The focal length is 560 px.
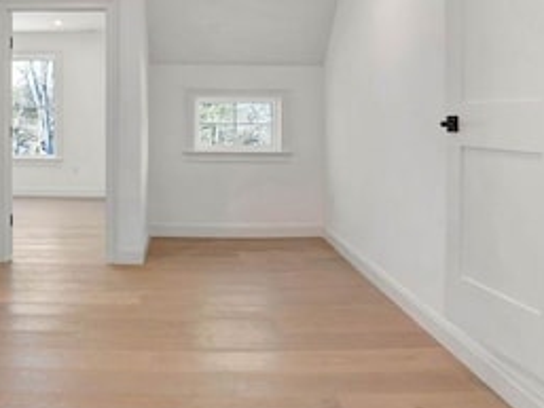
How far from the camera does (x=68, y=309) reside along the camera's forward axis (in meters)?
3.35

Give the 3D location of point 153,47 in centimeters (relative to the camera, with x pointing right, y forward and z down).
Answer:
(-116, 517, -152)

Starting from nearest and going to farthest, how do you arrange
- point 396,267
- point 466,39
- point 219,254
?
point 466,39, point 396,267, point 219,254

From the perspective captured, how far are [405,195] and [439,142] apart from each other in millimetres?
583

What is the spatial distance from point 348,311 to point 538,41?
200 centimetres

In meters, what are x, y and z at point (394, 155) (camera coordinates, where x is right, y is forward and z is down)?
(0.74, 3.70, -0.33)

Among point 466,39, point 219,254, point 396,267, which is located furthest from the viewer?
point 219,254

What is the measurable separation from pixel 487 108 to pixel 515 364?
1.03 meters

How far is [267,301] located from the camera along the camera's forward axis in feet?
12.3

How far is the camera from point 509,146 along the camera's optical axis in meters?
2.34

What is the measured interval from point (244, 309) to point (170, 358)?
0.85m

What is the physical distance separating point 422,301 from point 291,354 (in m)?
0.90

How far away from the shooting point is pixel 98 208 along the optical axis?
712 cm

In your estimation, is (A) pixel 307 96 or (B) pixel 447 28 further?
(A) pixel 307 96

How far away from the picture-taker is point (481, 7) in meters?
2.44

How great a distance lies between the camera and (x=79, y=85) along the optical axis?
303 inches

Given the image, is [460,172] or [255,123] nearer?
[460,172]

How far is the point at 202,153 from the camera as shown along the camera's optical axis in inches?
218

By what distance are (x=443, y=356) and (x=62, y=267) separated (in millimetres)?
2781

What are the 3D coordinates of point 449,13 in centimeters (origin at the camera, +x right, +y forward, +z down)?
(80, 268, -89)

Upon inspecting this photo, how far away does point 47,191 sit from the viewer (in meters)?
7.83

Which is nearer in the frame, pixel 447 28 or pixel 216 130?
pixel 447 28

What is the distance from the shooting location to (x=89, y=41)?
761cm
